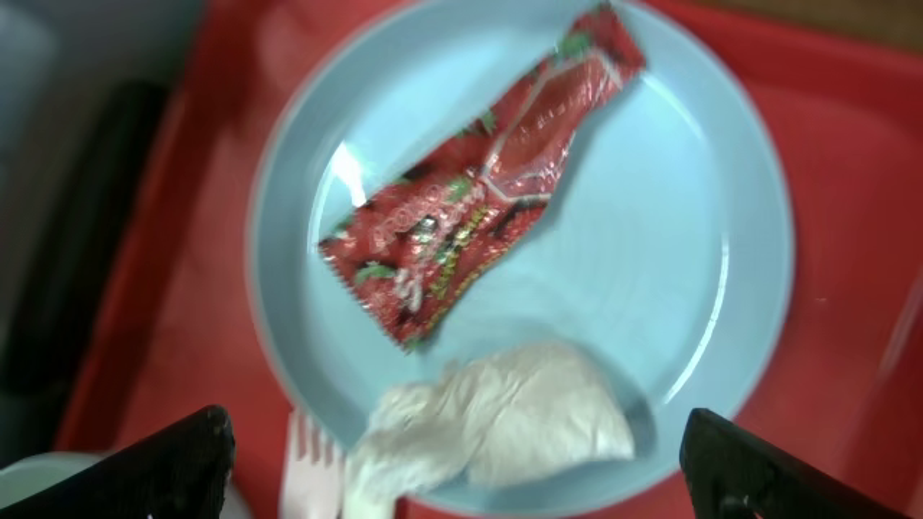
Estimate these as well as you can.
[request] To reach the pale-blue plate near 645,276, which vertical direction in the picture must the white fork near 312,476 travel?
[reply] Up.
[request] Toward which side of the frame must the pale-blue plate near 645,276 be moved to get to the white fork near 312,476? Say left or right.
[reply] Left.
